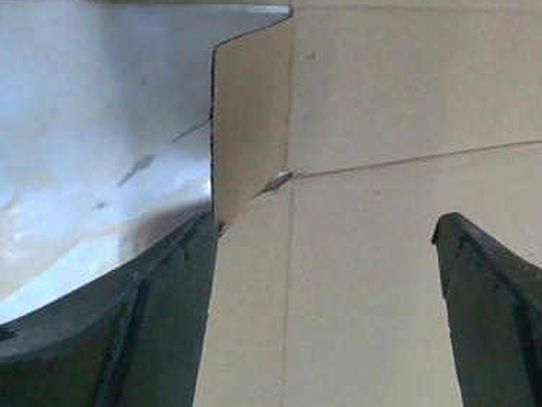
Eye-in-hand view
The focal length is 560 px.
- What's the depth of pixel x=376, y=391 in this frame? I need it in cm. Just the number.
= 28.0
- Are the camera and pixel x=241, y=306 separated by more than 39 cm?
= No
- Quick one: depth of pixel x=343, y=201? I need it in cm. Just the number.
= 22.0
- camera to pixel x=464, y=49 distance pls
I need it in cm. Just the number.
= 21.5
